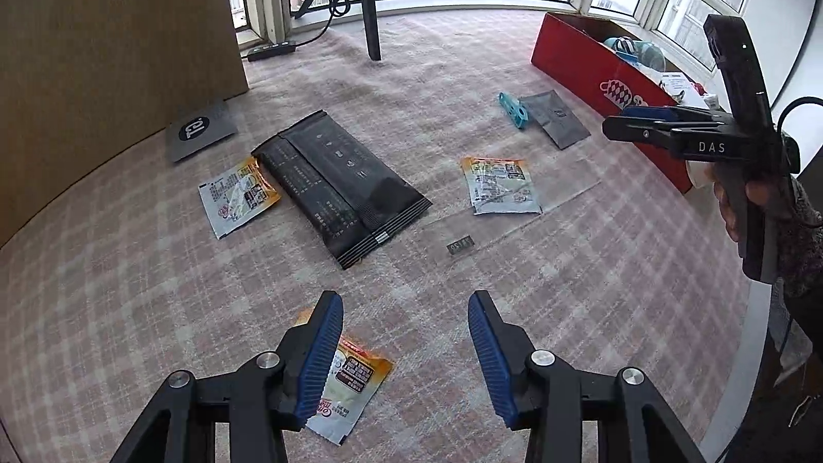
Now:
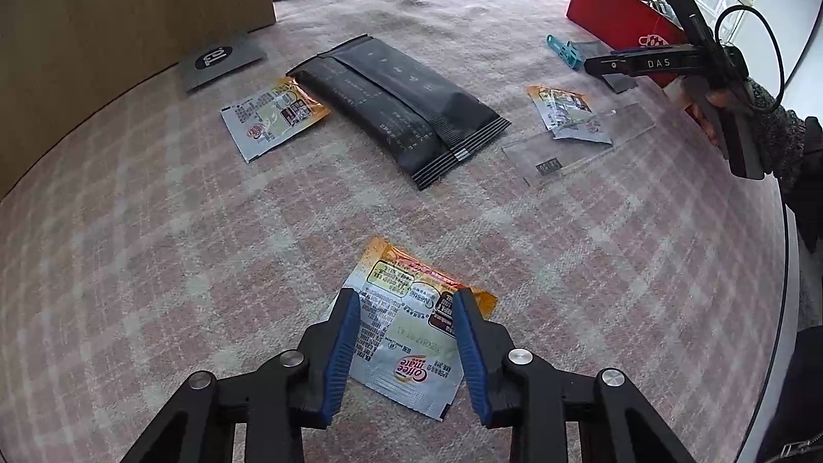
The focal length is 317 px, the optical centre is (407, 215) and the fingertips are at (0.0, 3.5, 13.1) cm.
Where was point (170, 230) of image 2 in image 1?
[162, 290]
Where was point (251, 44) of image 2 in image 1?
[226, 116]
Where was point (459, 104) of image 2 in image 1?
[386, 190]
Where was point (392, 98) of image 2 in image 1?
[328, 187]
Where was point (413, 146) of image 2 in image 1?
[339, 232]
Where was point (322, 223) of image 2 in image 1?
[269, 294]
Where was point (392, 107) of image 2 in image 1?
[327, 196]
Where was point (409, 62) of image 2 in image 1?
[351, 144]
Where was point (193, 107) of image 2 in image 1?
[177, 179]
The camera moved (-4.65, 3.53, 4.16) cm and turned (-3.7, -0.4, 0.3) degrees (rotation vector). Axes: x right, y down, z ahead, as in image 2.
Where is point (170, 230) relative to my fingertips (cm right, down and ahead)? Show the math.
In image 1: (162, 290)
Lens distortion: too large to triangulate
Depth by eye ≈ 13.6 cm
Right of the camera ≈ -12.8 cm
Down from the camera ≈ 0.8 cm
From the fingertips = (right, down, depth) - fingertips = (-12.8, 0.8, 13.6) - (0.0, 3.5, 13.1) = (-12.8, -2.7, 0.5) cm
Would closing now pinch that exact spot? no
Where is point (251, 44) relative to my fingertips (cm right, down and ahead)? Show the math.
In image 1: (226, 116)
Lens distortion: too large to triangulate
Depth by eye ≈ 23.1 cm
Right of the camera ≈ -14.0 cm
Down from the camera ≈ -15.4 cm
From the fingertips = (right, down, depth) - fingertips = (-14.0, -15.4, 23.1) - (0.0, 3.5, 13.1) = (-14.0, -18.9, 10.0) cm
Would closing now pinch that exact spot? no
